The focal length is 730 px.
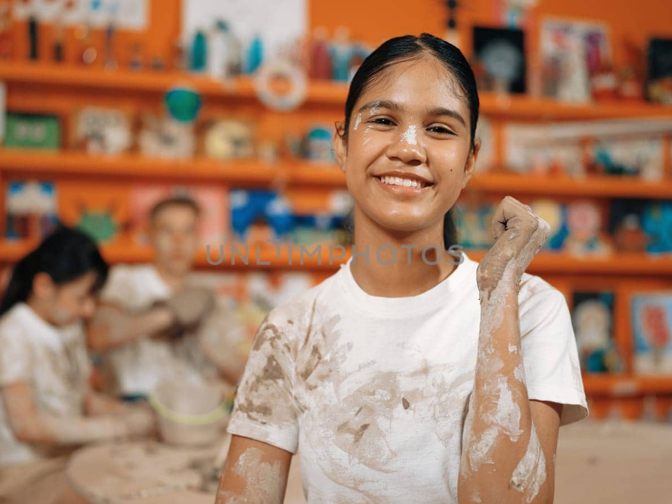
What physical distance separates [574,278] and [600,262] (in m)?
0.22

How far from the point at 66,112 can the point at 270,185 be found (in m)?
0.96

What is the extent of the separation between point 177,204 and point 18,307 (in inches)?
34.8

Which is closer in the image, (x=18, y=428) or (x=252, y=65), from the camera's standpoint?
(x=18, y=428)

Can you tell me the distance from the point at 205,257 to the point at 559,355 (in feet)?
7.98

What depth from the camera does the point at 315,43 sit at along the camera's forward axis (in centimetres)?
338

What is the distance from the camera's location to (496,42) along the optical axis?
142 inches

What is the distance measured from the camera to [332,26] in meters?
3.54

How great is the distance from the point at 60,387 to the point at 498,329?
161 cm

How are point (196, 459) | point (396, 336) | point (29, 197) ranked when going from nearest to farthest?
1. point (396, 336)
2. point (196, 459)
3. point (29, 197)

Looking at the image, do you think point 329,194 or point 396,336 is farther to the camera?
point 329,194

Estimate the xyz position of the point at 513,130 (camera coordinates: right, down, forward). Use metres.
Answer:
(0.89, -0.61, 3.67)

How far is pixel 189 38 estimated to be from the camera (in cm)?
329

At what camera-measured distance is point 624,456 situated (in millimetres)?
1656

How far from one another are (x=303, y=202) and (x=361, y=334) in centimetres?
257

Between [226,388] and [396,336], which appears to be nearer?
[396,336]

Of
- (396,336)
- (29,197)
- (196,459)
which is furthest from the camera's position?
(29,197)

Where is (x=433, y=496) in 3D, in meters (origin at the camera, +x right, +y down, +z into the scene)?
(0.12, 0.29, 0.88)

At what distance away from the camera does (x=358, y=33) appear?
11.7 feet

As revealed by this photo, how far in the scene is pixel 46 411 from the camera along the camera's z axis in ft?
6.62

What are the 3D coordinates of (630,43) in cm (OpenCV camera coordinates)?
(157, -111, 390)

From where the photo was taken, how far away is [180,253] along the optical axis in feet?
9.33

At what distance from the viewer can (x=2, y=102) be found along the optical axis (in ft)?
10.0
